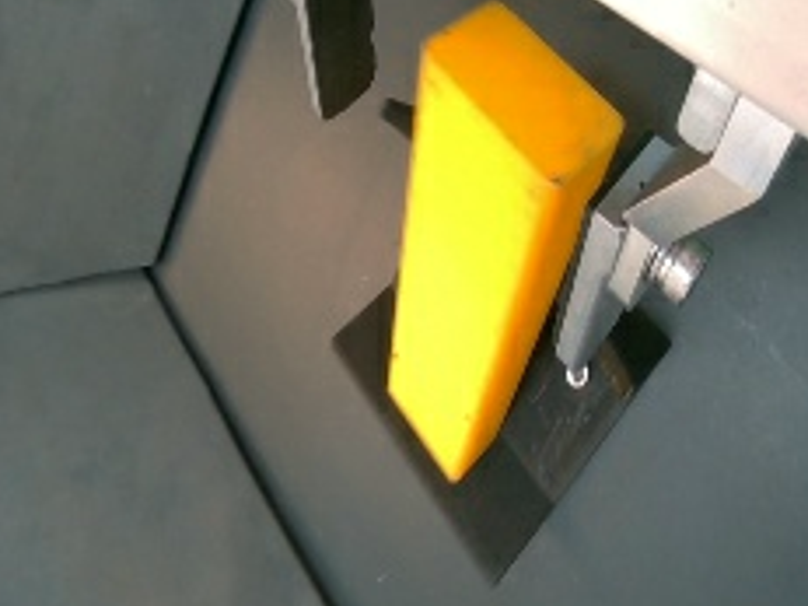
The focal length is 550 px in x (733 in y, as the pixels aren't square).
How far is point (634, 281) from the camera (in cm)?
11.4
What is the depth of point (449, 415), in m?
0.23
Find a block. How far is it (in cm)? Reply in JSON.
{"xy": [494, 222], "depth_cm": 15.2}
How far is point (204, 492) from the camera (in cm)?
36.1
